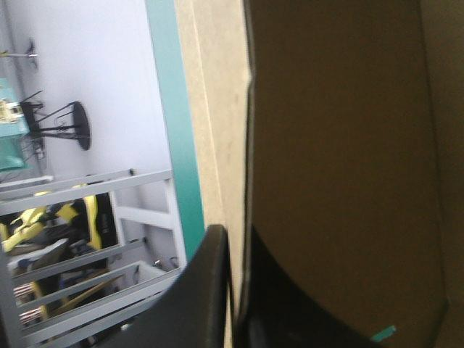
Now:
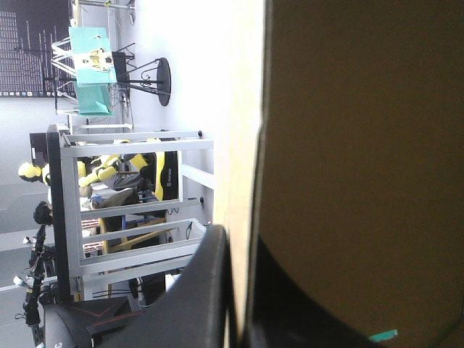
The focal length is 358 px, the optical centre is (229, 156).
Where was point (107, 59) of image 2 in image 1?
[13, 110]
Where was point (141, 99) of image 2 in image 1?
[58, 147]
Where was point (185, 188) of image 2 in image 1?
[124, 231]
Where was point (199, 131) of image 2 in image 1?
[130, 169]
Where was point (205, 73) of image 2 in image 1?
[126, 108]
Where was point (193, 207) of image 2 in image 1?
[136, 250]
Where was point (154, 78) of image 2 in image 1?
[70, 123]
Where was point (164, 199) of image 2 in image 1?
[102, 247]
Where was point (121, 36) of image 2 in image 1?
[24, 85]
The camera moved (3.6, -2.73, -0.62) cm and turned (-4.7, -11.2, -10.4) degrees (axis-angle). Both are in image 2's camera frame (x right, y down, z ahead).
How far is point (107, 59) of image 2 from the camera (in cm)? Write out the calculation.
In image 1: (13, 110)
Lens distortion: small
Without the rotation = (13, 110) rotated by (4.7, 11.2, 10.4) degrees = (109, 56)
Shift in y = 56 - 59 = -3 px, too small to triangulate
Estimated depth ~ 309.6 cm
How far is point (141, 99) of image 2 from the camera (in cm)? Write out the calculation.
In image 1: (58, 147)
Lens distortion: small
Without the rotation = (58, 147) rotated by (4.7, 11.2, 10.4) degrees = (143, 96)
Shift in y = 96 - 99 = -3 px, too small to triangulate
Estimated depth ~ 394.6 cm
